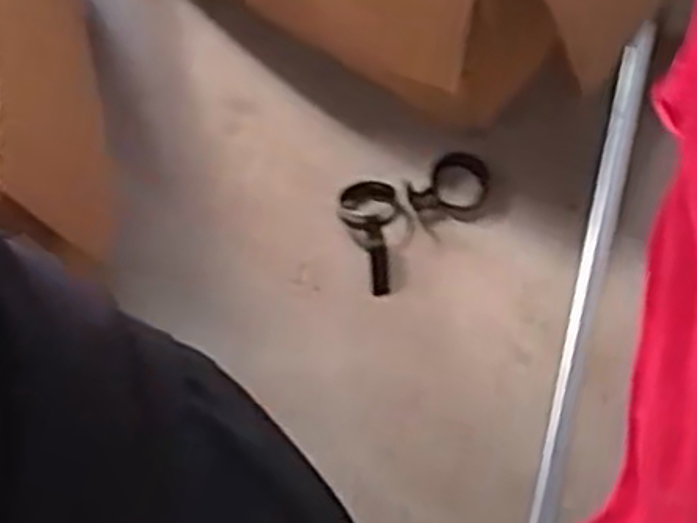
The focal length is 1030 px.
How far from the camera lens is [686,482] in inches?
16.53

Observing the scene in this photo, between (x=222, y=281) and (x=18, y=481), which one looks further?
(x=222, y=281)

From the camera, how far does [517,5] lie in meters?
0.99

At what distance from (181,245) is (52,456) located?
0.72 m

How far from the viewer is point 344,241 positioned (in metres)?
1.18

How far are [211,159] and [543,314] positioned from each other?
1.389ft

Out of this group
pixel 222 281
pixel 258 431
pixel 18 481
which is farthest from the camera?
pixel 222 281

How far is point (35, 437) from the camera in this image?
473mm

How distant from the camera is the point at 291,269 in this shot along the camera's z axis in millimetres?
1173

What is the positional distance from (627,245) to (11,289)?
908mm

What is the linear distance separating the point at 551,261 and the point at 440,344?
0.524ft

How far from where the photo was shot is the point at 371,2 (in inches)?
39.72

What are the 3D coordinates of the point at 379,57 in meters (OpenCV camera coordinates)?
(0.033, -0.215, 1.075)

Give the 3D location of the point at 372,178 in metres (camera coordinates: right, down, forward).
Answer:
(0.029, -0.096, 1.183)

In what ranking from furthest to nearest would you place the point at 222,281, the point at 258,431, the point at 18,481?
1. the point at 222,281
2. the point at 258,431
3. the point at 18,481

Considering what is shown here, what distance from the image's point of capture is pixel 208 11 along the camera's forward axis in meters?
1.34

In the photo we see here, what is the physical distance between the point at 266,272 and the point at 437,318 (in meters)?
0.20

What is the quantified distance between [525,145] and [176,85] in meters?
0.43

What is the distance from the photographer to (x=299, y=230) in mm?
1183

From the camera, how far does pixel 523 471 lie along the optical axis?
1.08 m

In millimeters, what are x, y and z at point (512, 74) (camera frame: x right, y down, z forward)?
(178, -203, 1105)
